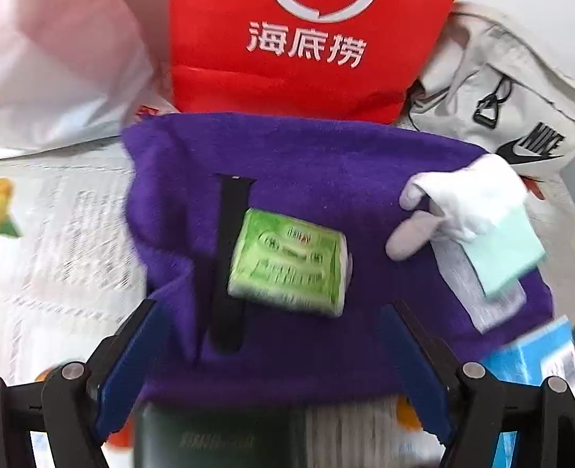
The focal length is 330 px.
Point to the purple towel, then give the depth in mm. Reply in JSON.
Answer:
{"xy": [317, 172], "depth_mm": 274}

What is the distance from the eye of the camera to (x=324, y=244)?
21.3 cm

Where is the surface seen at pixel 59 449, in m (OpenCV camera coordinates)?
(-0.046, 0.045, 0.043)

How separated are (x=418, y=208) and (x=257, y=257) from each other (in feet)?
0.541

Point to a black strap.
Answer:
[225, 256]

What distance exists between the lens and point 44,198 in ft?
0.679

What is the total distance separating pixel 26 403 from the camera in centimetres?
5.5

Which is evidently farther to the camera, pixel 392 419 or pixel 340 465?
pixel 392 419

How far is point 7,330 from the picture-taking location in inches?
6.09

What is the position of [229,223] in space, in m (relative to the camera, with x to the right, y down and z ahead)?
(-0.042, -0.007, 0.232)

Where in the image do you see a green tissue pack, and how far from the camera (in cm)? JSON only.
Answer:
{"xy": [287, 268], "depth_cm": 19.5}

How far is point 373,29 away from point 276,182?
5.98 inches

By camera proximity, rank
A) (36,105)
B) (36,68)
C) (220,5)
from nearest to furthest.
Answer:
(36,68), (36,105), (220,5)

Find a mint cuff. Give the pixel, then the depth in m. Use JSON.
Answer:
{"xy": [506, 249], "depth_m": 0.229}

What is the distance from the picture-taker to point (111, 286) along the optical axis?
0.633ft

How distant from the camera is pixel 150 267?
6.73 inches

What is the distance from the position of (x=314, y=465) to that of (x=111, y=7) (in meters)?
0.346

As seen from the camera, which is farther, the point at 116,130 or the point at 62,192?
the point at 116,130

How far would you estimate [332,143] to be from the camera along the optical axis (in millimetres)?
275

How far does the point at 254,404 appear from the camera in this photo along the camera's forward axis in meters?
0.129

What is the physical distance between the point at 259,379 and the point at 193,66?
247 millimetres
